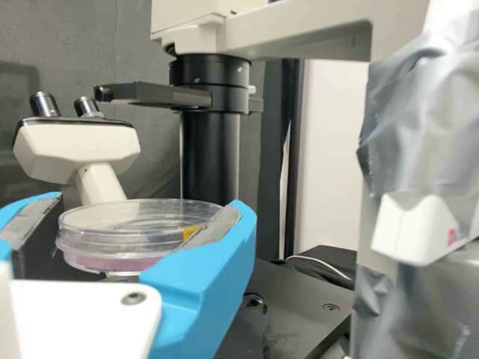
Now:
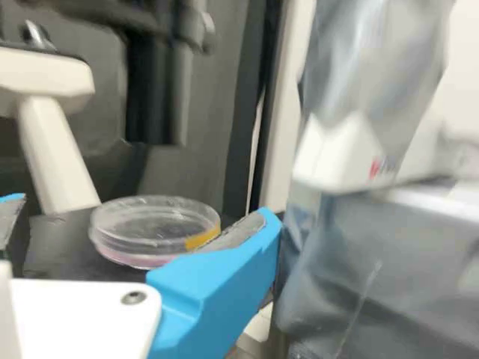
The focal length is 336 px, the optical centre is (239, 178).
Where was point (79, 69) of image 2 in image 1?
[126, 134]
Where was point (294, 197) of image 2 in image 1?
[365, 260]
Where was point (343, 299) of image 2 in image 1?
out of view
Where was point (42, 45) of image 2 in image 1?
[94, 116]
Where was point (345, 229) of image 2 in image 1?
[427, 296]
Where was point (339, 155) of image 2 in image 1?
[420, 232]
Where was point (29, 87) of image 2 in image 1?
[86, 156]
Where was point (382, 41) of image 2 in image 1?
[447, 126]
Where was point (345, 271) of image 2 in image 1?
[431, 337]
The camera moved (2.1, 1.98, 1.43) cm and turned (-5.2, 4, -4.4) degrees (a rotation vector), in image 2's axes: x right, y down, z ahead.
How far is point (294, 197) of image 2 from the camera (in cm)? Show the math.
Match in image 1: (365, 260)
Lens distortion: small
With the camera's turn undone = (365, 260) rotated by (5.2, -4, 4.4) degrees = (332, 235)
Disparity in x = 332 - 294 = 38 px
Pixels from centre = 332 - 239 = 93 px
Depth = (focal length * move right - pixels from centre * move ahead) / disparity = (336 * 2.1 - 93 * 1.43) / 38 = (705.6 - 132.99) / 38 = 572.61 / 38 = 15.1 cm
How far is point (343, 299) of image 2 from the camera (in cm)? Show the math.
Match in image 1: out of view, so can't triangulate
Depth: about 13.0 cm
